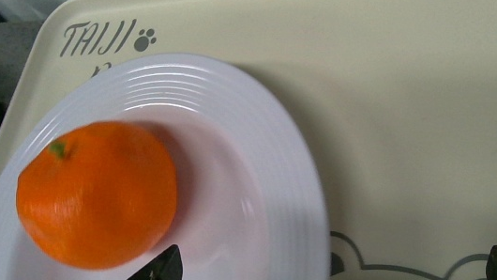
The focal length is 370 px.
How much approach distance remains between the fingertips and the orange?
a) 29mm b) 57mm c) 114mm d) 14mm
b)
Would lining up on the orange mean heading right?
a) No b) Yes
a)
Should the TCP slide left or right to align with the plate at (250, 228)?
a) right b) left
b)
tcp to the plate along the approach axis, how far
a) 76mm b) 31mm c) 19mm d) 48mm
a)
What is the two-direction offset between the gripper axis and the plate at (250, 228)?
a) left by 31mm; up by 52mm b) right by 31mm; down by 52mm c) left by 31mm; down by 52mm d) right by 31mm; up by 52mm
c)
